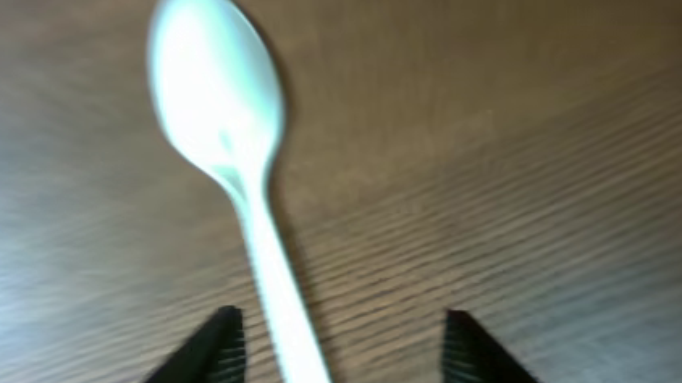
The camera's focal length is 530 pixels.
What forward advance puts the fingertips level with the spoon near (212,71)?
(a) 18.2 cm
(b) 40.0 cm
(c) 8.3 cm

c

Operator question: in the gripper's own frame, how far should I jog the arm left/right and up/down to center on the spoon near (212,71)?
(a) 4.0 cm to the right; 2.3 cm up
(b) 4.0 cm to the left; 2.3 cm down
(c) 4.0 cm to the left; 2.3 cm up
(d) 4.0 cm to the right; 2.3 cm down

c

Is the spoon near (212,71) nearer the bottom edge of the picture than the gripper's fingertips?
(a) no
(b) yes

a

